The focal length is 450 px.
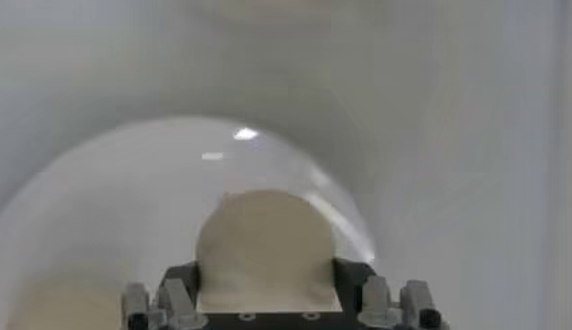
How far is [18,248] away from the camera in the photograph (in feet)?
0.918

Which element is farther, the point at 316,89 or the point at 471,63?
the point at 471,63

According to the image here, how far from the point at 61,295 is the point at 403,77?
32.9cm

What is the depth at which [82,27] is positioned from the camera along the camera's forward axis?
313 mm

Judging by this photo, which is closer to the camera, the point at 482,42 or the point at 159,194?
the point at 159,194

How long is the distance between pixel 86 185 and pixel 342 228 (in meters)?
0.197

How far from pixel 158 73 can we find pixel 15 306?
19.2cm

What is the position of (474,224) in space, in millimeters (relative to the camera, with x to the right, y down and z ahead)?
(175, 56, 430)

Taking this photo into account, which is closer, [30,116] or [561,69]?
[30,116]

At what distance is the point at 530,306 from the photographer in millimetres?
455

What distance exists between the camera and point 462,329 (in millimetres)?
424

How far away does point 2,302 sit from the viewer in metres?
0.277

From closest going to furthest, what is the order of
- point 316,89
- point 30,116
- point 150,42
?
point 30,116, point 150,42, point 316,89

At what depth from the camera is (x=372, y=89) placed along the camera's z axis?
39.5 centimetres

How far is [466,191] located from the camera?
1.401ft

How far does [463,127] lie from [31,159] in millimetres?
368

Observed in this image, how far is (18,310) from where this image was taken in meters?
0.283

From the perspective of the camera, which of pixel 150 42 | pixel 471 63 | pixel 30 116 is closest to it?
pixel 30 116

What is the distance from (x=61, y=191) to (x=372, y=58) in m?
0.274

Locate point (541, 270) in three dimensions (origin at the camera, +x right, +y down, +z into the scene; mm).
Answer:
(253, 104, 460)

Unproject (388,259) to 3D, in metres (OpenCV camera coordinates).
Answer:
(0.089, 0.083, 0.396)

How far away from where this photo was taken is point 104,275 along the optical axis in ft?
1.008

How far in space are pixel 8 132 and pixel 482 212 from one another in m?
0.408
